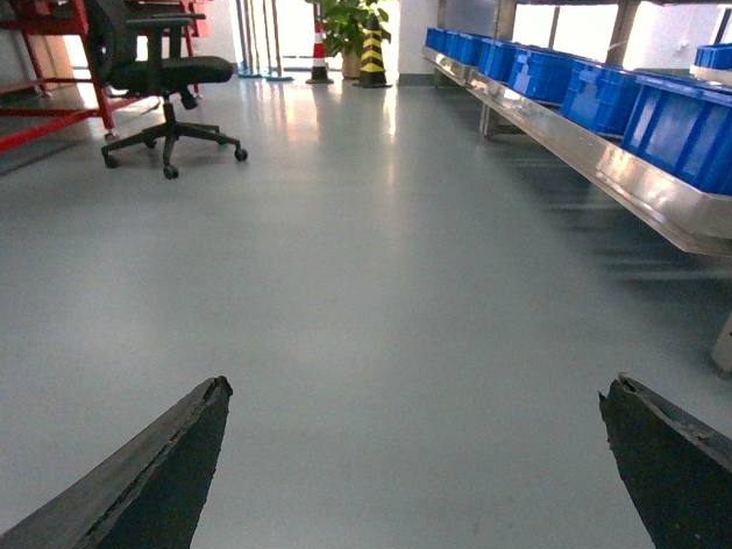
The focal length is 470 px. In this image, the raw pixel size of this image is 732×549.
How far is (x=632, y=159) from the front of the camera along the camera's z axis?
1014 millimetres

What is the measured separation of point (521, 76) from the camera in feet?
5.754

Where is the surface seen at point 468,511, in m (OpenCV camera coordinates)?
(0.153, 0.355, 0.685)

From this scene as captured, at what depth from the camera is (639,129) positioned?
1.049m

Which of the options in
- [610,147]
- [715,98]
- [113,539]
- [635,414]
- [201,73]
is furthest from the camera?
[201,73]

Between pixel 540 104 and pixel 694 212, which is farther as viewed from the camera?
pixel 540 104

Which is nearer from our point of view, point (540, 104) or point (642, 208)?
point (642, 208)

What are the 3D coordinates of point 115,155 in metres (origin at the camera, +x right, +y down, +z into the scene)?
(-1.259, -0.600, 2.372)

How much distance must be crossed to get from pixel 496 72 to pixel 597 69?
0.809 meters

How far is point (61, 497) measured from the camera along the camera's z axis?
6.9cm

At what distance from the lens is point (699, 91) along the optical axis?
86.8 centimetres

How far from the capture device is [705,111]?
0.863 meters

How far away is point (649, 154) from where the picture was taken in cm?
101.5

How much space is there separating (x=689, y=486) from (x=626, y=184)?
3.671 feet

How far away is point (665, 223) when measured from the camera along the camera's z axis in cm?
90.6

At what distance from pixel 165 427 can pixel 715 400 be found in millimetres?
1098

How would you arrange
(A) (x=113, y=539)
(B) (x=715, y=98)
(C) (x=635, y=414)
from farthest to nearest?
(B) (x=715, y=98) → (C) (x=635, y=414) → (A) (x=113, y=539)

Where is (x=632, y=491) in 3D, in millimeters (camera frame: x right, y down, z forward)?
(52, 43, 89)

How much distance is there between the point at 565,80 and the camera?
1.597 meters

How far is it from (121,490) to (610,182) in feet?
4.005

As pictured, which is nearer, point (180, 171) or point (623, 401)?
point (623, 401)

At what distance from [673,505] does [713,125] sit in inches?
39.59

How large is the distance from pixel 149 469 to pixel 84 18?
301.1 cm
